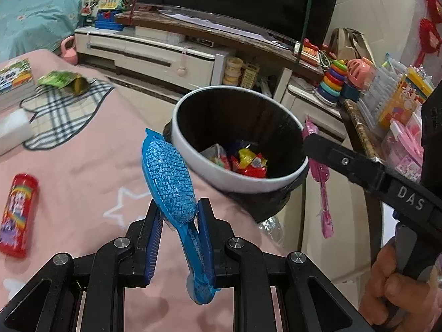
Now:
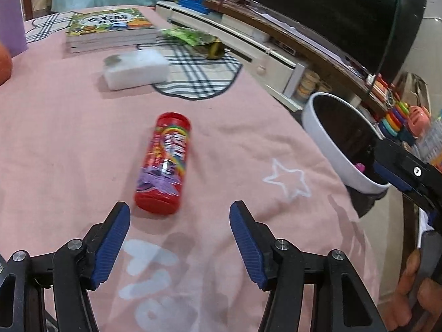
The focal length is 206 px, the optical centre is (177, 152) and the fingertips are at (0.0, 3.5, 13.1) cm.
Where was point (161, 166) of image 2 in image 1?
[6, 223]
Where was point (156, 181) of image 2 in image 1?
[3, 235]
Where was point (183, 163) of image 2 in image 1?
[23, 217]
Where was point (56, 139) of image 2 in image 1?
out of view
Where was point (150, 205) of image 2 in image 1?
[9, 253]
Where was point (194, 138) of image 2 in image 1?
[45, 188]
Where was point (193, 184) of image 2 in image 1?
[40, 230]
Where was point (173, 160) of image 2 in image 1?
[14, 216]
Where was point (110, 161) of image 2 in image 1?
out of view
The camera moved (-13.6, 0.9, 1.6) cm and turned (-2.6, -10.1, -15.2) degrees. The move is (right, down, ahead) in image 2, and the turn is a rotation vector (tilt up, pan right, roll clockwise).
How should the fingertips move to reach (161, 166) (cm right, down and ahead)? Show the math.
Same point in image 1: (6, 223)
Lens distortion: too large to triangulate
Depth ~ 14.9 cm
Right of the camera = (x - centre x) * depth / focal length = (161 - 177) * 14.9 / 206 = -1.2 cm
Down from the camera = (y - centre y) * depth / focal length = (166 - 152) * 14.9 / 206 = 1.0 cm
From the fingertips = (right, down, depth) - fingertips = (-1.2, 1.0, 14.9) - (0.0, 3.5, 13.1) = (-1.2, -2.5, 1.8) cm
Between the fingers? no
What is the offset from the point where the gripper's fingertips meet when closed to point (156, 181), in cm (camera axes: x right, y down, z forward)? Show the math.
Same point in image 1: (3, 235)
Lens distortion: too large to triangulate
Depth ~ 14.0 cm
Right of the camera = (x - centre x) * depth / focal length = (156 - 177) * 14.0 / 206 = -1.4 cm
Down from the camera = (y - centre y) * depth / focal length = (181 - 152) * 14.0 / 206 = 2.0 cm
From the fingertips = (right, down, depth) - fingertips = (-1.4, 2.0, 14.0) - (0.0, 3.5, 13.1) = (-1.4, -1.5, 0.9) cm
Between the fingers? maybe
